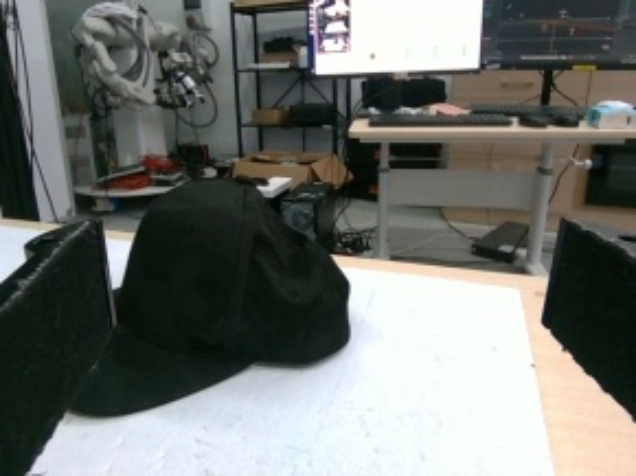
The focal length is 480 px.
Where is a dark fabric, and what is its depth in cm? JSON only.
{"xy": [233, 295], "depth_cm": 32.4}
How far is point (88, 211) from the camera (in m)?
3.025
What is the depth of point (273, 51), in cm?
328.9
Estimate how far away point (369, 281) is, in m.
0.465
